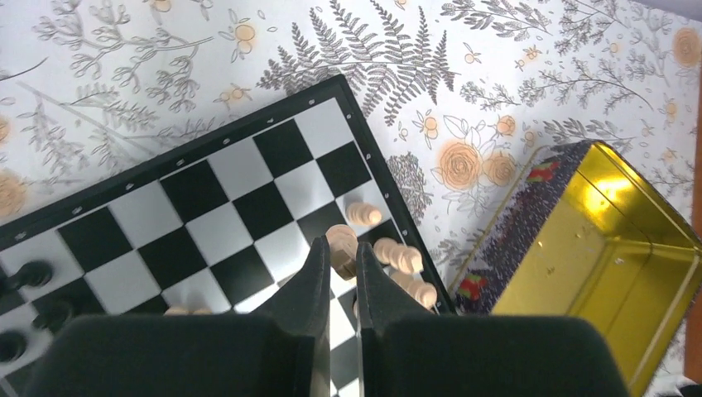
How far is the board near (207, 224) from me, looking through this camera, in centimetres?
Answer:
About 23.1 cm from the camera.
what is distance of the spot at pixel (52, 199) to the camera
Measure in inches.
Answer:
The camera is 8.7 in from the spot at pixel (52, 199).
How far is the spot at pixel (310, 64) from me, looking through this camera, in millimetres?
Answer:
Estimated at 262 mm.
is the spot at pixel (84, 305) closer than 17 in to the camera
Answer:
Yes.
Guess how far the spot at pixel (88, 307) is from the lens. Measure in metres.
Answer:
Roughly 0.215 m.
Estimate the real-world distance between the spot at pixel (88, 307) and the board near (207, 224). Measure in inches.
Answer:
3.3 in
